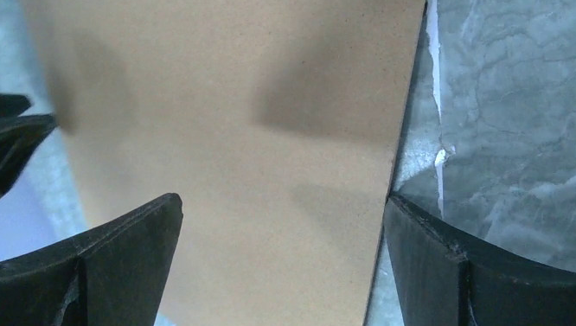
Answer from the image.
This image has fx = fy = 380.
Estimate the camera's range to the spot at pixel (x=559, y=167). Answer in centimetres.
11.0 cm
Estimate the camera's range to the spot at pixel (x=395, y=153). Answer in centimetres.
14.2 cm
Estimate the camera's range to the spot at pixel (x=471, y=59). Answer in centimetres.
11.3 cm
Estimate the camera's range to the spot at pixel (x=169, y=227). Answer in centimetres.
13.9 cm
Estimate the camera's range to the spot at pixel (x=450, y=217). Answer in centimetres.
13.9 cm
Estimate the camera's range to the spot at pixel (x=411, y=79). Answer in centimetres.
12.7 cm
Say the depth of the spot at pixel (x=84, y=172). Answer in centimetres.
35.0 cm
